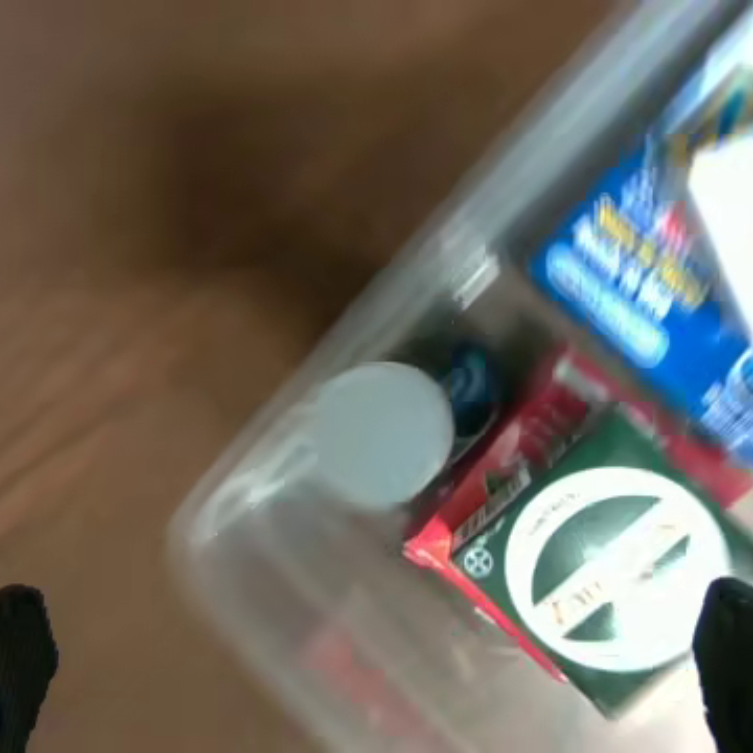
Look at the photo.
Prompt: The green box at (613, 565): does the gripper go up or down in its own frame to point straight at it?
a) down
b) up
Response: a

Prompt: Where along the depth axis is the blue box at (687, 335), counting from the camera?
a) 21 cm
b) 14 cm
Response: a

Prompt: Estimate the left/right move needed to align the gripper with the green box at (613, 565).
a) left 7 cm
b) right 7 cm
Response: b

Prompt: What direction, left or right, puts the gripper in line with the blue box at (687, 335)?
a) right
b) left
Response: a

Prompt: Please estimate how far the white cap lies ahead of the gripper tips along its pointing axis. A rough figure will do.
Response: 5 cm

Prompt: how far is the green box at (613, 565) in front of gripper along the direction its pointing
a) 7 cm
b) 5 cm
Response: a

